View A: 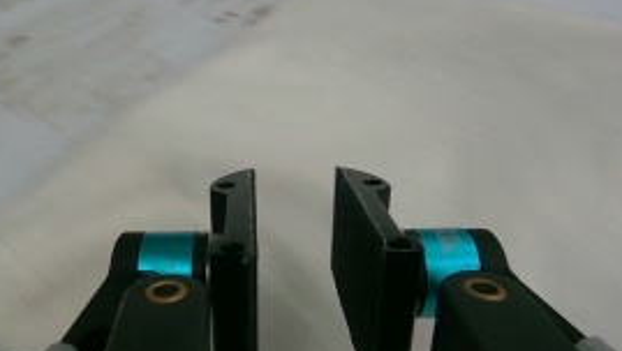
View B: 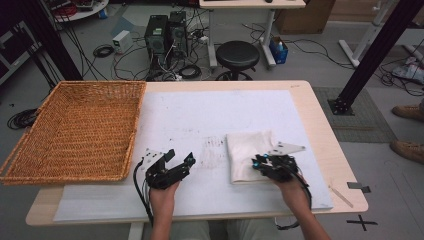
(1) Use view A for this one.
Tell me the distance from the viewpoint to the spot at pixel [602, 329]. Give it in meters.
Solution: 0.145 m.
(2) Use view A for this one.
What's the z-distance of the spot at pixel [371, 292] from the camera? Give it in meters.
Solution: 0.085 m.
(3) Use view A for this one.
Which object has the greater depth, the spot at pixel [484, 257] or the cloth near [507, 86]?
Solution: The cloth near [507, 86].
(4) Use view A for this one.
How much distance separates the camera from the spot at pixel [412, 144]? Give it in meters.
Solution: 0.182 m.
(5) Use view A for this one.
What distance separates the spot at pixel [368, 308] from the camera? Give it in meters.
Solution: 0.086 m.
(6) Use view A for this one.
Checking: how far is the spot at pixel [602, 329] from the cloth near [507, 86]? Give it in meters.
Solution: 0.095 m.
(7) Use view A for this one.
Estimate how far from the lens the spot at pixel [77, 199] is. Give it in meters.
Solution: 0.156 m.
